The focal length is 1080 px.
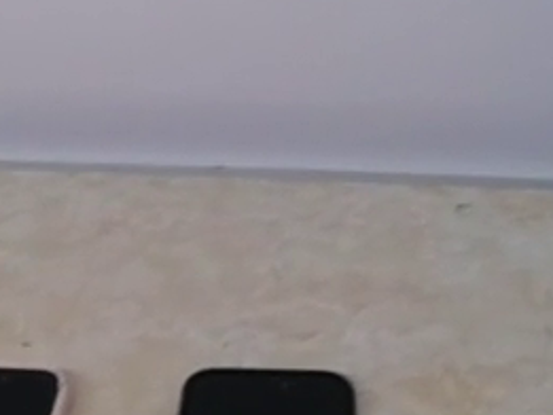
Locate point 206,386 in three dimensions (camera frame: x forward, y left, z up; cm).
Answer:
(47.2, 3.0, -7.9)

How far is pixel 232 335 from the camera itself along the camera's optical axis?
516mm

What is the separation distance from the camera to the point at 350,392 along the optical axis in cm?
46.8

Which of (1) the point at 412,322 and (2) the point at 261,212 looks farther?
(2) the point at 261,212

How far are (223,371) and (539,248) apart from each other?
197 millimetres

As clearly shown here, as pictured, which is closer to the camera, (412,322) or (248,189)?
(412,322)

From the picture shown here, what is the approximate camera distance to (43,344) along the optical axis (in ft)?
1.672

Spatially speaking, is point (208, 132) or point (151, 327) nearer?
point (151, 327)

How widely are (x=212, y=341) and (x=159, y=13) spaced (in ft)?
0.664

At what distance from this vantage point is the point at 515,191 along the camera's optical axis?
0.622m

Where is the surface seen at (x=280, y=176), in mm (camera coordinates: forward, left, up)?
(645, -3, 18)

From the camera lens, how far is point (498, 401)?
1.580 ft

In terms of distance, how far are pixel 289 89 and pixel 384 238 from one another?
0.110 meters

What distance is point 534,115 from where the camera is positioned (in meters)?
0.631

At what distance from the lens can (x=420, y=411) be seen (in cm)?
47.5

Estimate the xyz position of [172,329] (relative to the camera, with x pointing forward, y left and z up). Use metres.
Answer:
(0.521, 0.050, -0.059)

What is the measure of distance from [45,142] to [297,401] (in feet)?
0.911

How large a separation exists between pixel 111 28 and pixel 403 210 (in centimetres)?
19.6

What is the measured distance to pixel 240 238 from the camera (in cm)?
58.2

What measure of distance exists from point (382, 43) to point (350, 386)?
0.223 meters

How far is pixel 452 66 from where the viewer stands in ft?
2.023
